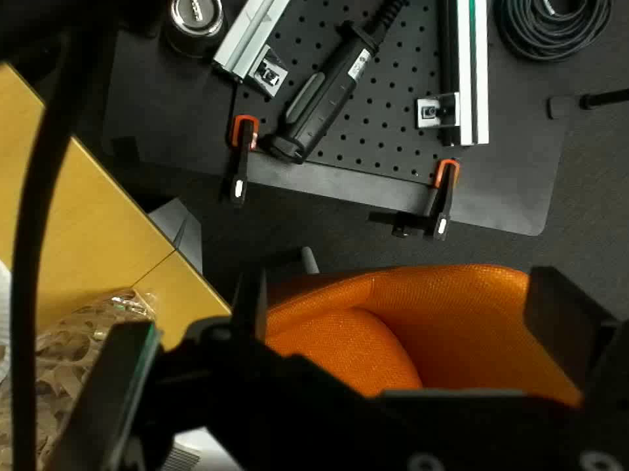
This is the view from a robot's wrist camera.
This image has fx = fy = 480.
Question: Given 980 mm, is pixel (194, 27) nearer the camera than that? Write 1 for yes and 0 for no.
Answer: 1

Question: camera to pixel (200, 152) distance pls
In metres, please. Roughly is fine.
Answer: 0.57

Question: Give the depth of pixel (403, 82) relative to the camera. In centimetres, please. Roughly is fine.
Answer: 61

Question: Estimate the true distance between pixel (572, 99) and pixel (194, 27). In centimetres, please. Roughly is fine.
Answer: 53

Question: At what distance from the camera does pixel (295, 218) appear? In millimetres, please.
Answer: 1419

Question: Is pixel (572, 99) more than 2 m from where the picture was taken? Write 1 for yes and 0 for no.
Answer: 0

